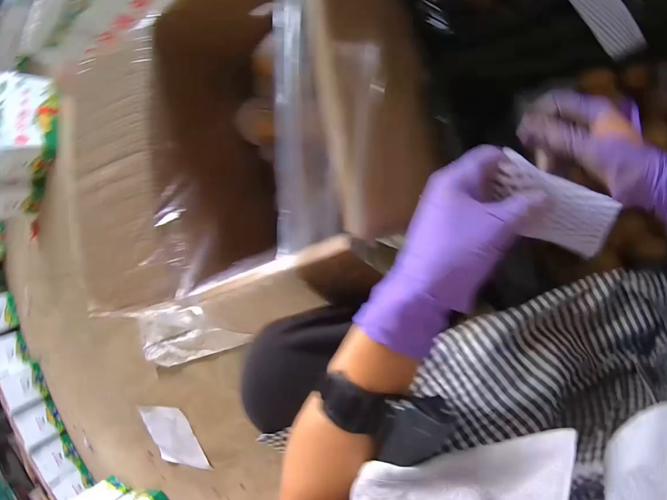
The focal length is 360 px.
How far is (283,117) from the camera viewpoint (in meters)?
0.34

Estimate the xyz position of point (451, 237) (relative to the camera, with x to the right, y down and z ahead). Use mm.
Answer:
(71, -8, 207)

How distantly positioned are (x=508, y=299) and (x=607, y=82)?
34.6cm

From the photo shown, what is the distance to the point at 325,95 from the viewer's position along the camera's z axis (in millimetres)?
322

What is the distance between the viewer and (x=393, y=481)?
7.95 inches

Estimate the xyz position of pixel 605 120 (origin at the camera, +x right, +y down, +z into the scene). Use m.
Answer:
(0.198, -0.103, 0.198)

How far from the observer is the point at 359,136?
324mm

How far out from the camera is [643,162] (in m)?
0.18

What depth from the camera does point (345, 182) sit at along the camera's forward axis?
12.75 inches

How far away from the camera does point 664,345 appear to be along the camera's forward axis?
0.24m

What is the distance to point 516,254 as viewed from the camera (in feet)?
1.01

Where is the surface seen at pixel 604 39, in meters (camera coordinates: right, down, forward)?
(0.260, -0.226, 0.239)

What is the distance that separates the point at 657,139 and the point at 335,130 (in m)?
0.43

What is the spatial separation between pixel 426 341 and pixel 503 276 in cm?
13.9

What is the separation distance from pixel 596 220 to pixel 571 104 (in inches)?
3.91

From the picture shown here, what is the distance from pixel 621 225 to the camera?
37.4cm
